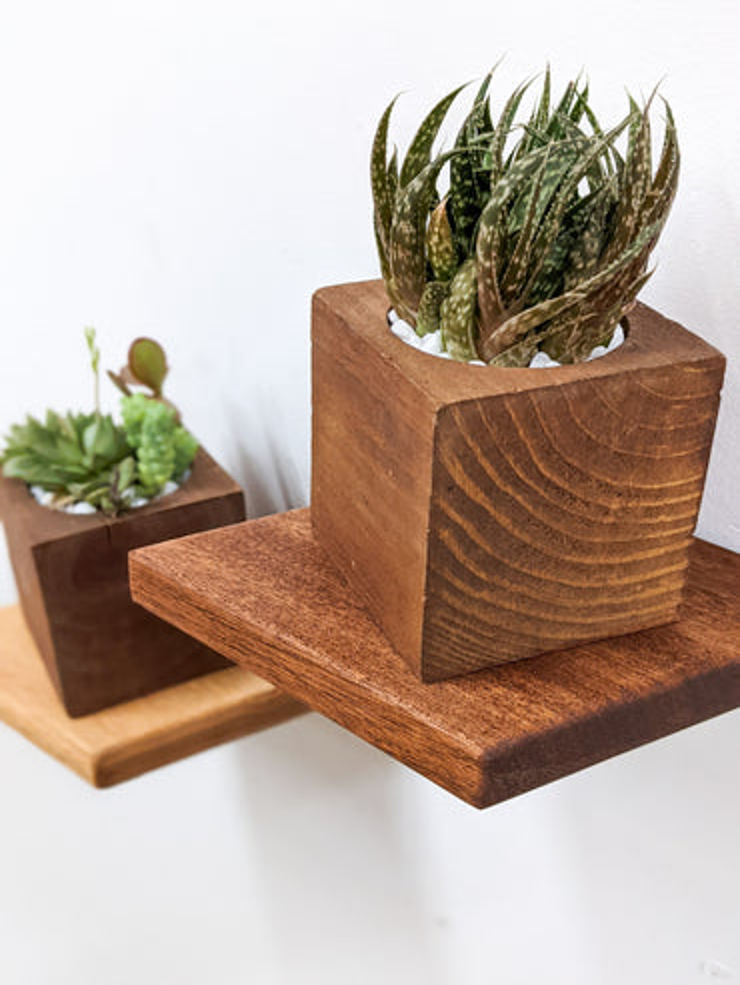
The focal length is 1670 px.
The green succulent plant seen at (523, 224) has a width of 3.6 inches.
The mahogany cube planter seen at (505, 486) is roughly 3.5 inches across.
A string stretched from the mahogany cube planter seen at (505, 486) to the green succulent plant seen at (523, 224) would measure 2.9 inches.
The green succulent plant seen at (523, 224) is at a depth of 18.4 inches.
